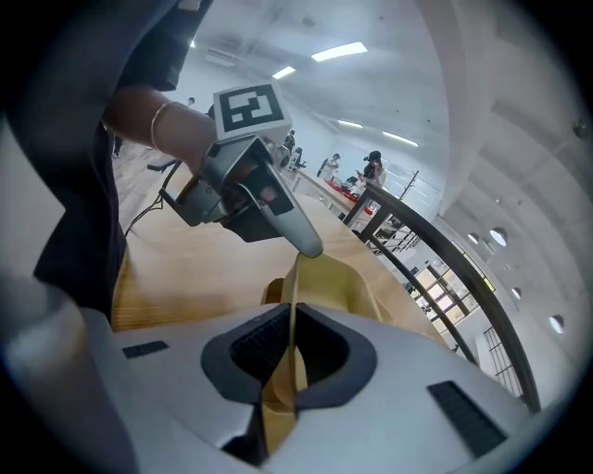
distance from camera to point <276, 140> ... 0.4 ft
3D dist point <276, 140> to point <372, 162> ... 7.2 ft
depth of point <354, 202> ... 5.3 ft
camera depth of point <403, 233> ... 7.7 ft
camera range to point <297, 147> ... 18.0 ft
